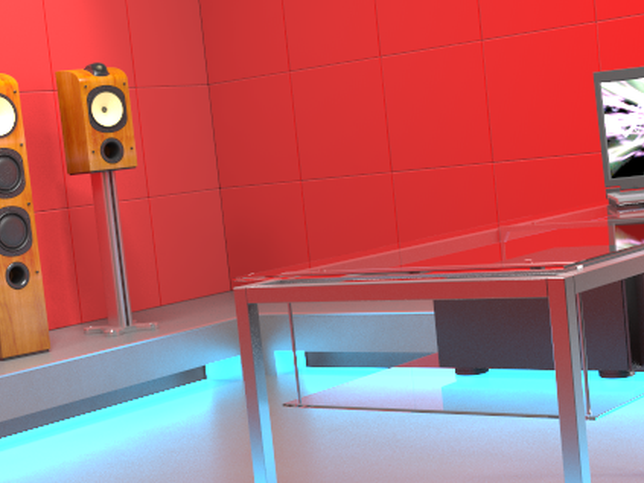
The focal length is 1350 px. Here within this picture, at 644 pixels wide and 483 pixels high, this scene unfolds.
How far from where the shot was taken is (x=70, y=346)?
16.4ft

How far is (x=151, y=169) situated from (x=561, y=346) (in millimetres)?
4583

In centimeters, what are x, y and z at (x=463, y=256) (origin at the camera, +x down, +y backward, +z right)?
(2, -200, 21)

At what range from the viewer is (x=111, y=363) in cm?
482

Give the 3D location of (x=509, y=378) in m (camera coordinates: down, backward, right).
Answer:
(0.22, -2.14, 0.29)

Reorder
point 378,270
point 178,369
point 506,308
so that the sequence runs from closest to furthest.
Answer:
1. point 378,270
2. point 506,308
3. point 178,369

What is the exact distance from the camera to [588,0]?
531 cm

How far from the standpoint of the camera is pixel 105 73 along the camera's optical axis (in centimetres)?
521

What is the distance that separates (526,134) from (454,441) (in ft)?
6.41

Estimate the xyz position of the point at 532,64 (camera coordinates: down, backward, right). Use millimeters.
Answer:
(-702, -5487, 835)

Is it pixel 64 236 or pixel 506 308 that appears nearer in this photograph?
pixel 506 308

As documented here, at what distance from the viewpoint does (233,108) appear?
6429 millimetres

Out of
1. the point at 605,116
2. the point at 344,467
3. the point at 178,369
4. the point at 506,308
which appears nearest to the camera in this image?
the point at 506,308

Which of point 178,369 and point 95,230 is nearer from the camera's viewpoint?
point 178,369

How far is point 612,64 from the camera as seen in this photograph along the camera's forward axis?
5284 millimetres

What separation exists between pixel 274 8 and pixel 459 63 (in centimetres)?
100

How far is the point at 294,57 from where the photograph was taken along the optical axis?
20.3 ft

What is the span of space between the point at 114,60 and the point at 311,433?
8.03 ft

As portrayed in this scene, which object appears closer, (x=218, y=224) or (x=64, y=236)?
(x=64, y=236)

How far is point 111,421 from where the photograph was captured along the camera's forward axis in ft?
15.6

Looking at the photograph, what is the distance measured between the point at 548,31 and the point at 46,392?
7.97ft

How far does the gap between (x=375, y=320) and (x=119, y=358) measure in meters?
0.97

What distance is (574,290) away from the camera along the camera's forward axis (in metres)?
1.74
